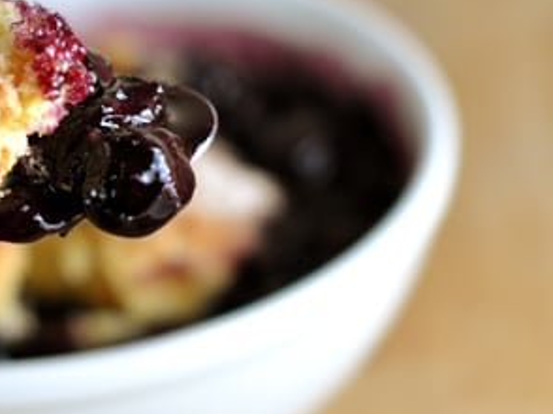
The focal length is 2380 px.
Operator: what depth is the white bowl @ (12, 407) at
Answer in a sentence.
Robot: It's roughly 31.5cm from the lens.
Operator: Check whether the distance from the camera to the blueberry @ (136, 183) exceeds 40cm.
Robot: no
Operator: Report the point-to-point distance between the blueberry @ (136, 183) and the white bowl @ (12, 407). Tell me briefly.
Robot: Approximately 5.1cm.
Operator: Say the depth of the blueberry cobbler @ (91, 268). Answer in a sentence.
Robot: I'd say 36.5cm.
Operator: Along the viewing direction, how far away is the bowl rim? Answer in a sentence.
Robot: It's 31.4cm away.
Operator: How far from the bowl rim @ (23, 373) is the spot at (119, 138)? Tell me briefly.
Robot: Best guess: 4.8cm.
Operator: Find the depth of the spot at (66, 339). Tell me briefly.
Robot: Estimated at 35.8cm.
